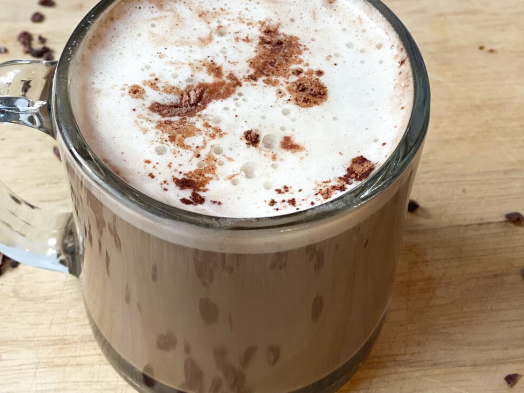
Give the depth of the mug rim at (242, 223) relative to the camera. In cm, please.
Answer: ~30.5 cm
